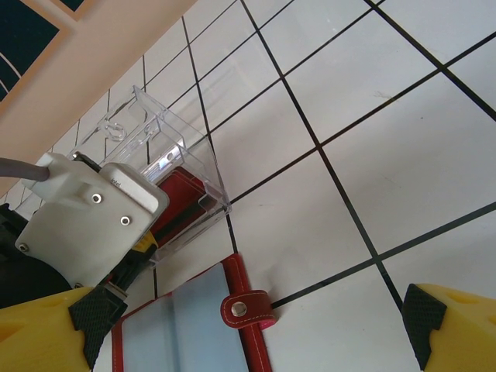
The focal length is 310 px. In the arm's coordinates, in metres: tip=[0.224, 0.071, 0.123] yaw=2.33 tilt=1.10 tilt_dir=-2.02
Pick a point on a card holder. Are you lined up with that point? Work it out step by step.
Card holder: pixel (194, 330)
Spot straight below the gripper: (372, 328)
Error right in the image ≈ -0.134 m
Error up in the image ≈ 0.007 m
Image right, in the arm's axes = (cos(yaw), sin(yaw)) = (cos(2.33), sin(2.33)) = (-0.688, 0.725)
Image up, in the arm's axes = (-sin(yaw), cos(yaw)) = (-0.725, -0.688)
Move = error right × image right + error up × image up = -0.134 × (-0.688, 0.725) + 0.007 × (-0.725, -0.688) = (0.087, -0.102) m
New position = tip + move = (0.224, 0.071) + (0.087, -0.102) = (0.311, -0.031) m
Length of the move = √(0.087² + (-0.102)²) = 0.134 m
Lined up (within 0.02 m)? 0.134 ≥ 0.02, so no
